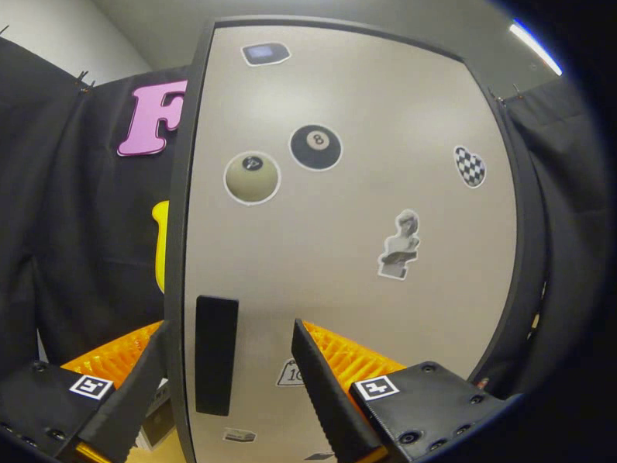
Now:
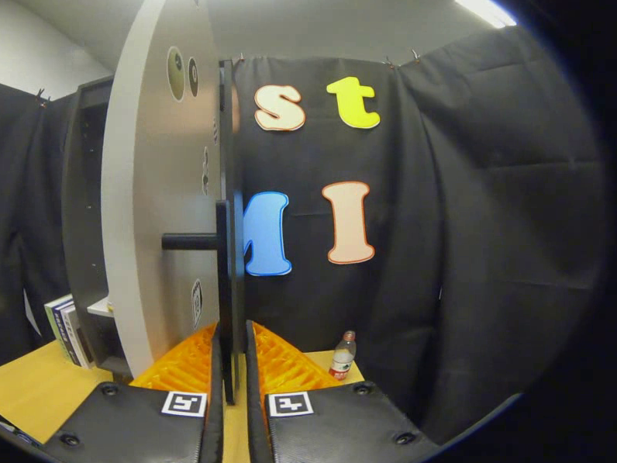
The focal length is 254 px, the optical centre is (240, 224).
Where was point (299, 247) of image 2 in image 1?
hidden
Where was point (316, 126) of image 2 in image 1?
hidden
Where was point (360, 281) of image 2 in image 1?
hidden
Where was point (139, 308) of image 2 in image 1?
moved
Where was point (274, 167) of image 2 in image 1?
hidden
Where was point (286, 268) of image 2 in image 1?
hidden
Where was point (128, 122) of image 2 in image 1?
moved
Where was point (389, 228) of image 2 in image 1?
hidden
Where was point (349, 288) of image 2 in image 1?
hidden
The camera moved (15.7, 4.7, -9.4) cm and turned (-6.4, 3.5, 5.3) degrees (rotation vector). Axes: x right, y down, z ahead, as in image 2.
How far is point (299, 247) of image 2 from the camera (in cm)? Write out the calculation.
Match in image 1: hidden, so can't triangulate
Estimated depth ≈ 74.6 cm
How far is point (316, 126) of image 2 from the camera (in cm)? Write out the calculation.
Match in image 1: hidden, so can't triangulate
Estimated depth ≈ 73.8 cm
